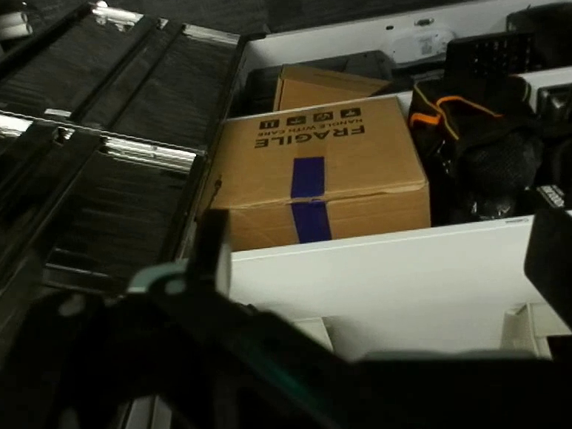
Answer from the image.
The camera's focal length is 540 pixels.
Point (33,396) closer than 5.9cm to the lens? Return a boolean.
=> false
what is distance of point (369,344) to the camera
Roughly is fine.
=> I'd say 78cm.
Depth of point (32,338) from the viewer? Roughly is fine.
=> Close to 10cm.
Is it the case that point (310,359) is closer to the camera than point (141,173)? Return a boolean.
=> true
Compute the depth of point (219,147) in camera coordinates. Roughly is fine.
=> It's 93cm away.
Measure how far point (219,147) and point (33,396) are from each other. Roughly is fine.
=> I get 86cm.
